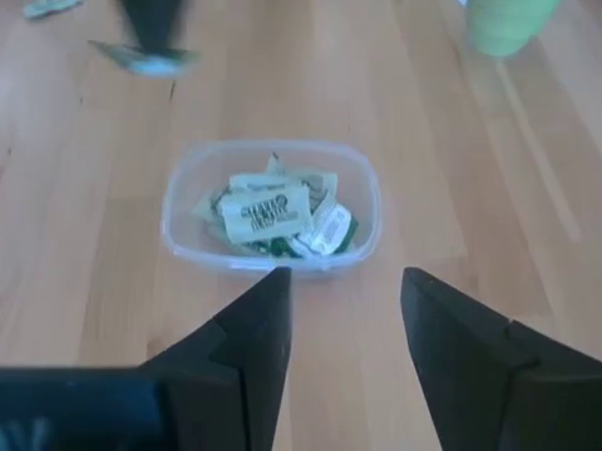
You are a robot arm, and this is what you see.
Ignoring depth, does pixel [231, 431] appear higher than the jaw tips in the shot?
no
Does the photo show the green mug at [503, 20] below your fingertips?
no
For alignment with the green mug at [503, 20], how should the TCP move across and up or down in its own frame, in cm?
17.1 right / 10.1 up
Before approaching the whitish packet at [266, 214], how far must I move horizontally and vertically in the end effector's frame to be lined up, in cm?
3.8 left / 3.6 down
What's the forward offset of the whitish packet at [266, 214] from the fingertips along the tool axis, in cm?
16.8
